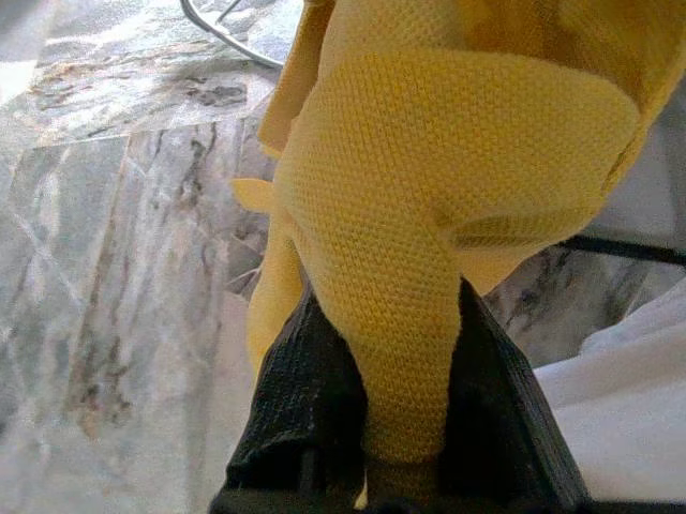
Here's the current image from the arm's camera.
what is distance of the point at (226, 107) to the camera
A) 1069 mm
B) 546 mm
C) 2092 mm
A
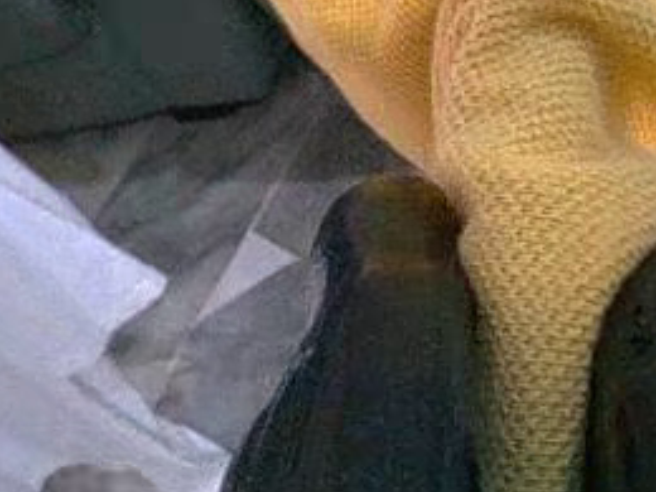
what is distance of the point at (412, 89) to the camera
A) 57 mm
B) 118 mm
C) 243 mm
B
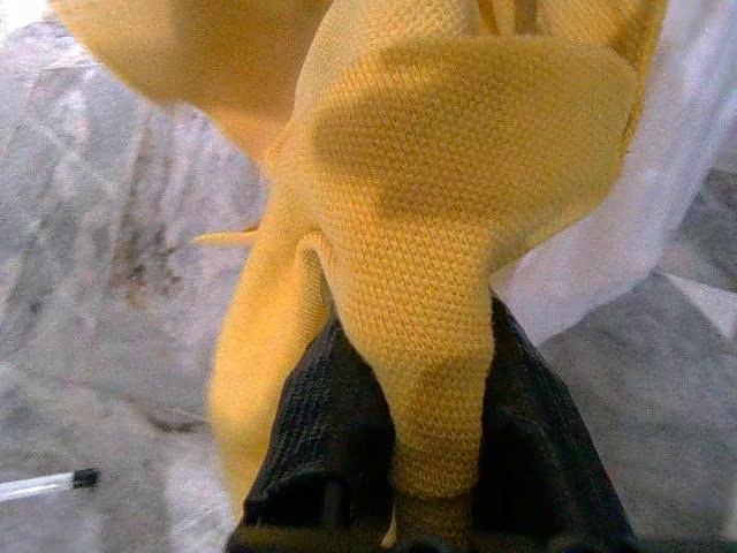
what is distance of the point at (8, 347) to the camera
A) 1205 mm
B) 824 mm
B
